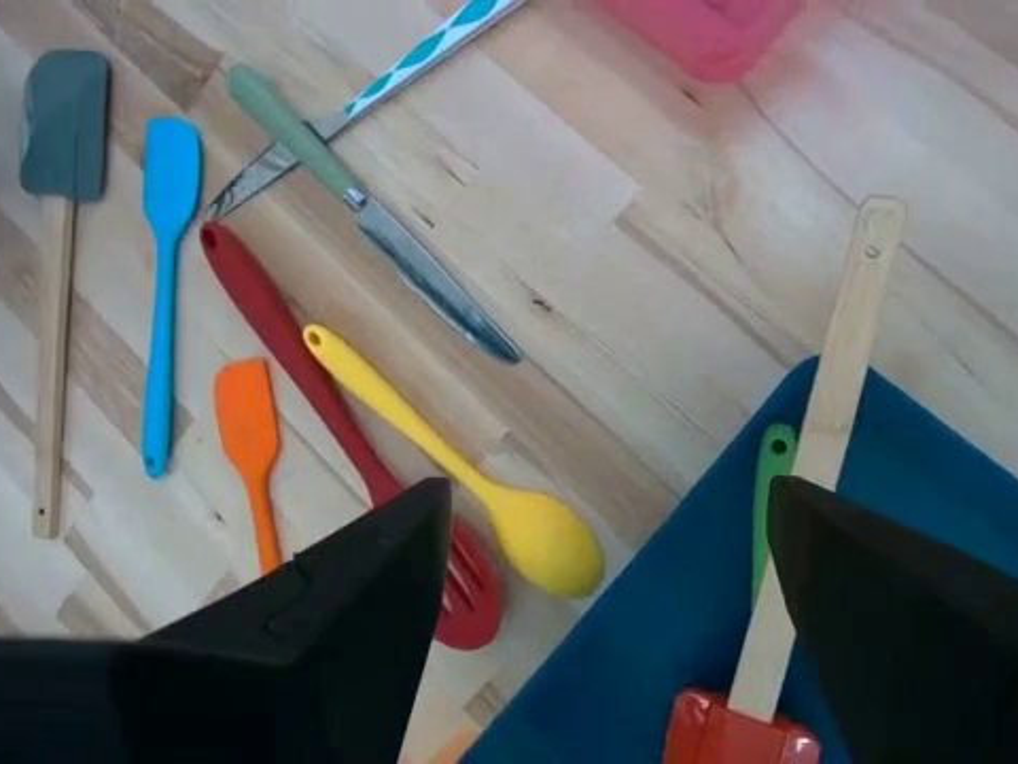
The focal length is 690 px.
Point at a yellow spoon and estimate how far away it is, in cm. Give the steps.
Location: (550, 544)
Opposite edges: (355, 351), (593, 589)
Apparent size = sqrt((593 - 355)^2 + (589 - 351)^2) = 337 px
Real size ≈ 17.4 cm
Distance from the camera = focal length * real size / apparent size = 690 * 17.4 / 337 = 35.6 cm
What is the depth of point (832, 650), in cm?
8.7
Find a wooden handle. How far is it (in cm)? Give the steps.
Location: (60, 209)
Opposite edges: (44, 538), (59, 198)
Apparent size = sqrt((59 - 44)^2 + (538 - 198)^2) = 340 px
Real size ≈ 21.4 cm
Distance from the camera = focal length * real size / apparent size = 690 * 21.4 / 340 = 43.4 cm
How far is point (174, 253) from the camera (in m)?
0.395
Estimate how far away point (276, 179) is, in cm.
37.5
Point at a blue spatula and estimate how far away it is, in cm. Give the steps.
Location: (172, 168)
Opposite edges: (170, 449), (173, 117)
Apparent size = sqrt((173 - 170)^2 + (449 - 117)^2) = 332 px
Real size ≈ 19.1 cm
Distance from the camera = focal length * real size / apparent size = 690 * 19.1 / 332 = 39.7 cm
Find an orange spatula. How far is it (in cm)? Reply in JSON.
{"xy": [247, 423], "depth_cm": 38.8}
